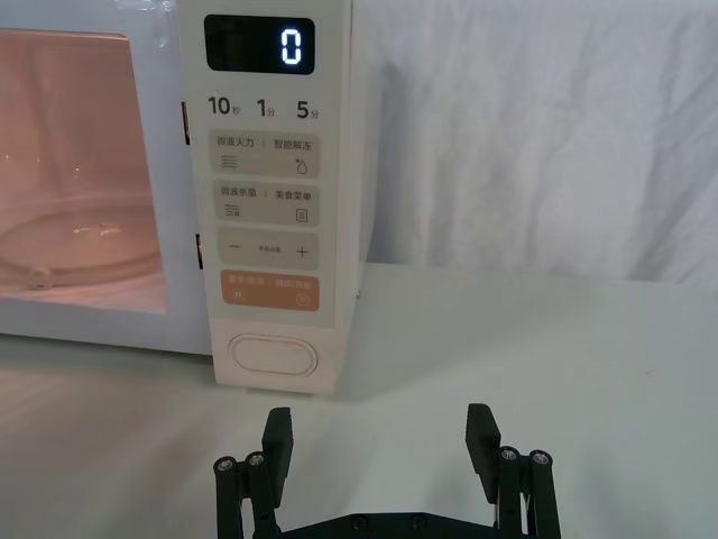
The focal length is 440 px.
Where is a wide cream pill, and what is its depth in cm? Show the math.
Location: (273, 358)
Opposite edges: (227, 351), (318, 359)
Size in the image = √((318 − 227)² + (359 − 351)²) = 91 px
Actual size ≈ 5.8 cm
Depth = focal length × actual size / size in the image = 440 × 5.8 / 91 = 28.0 cm
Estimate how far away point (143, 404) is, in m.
0.291
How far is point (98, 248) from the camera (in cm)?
39.1
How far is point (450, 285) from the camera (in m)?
0.473
